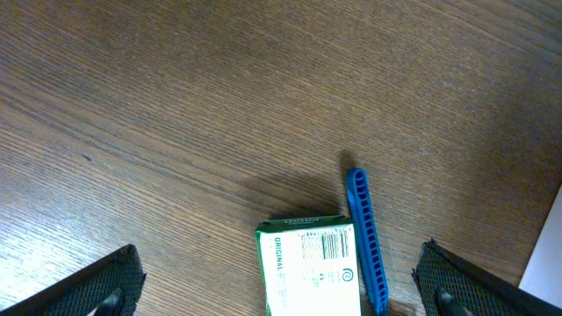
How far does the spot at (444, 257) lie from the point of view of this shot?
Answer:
8.0 cm
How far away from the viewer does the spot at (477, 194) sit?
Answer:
18.2 cm
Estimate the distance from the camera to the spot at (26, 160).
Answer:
18.0 cm
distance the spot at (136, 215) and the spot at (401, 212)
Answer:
17.0 cm
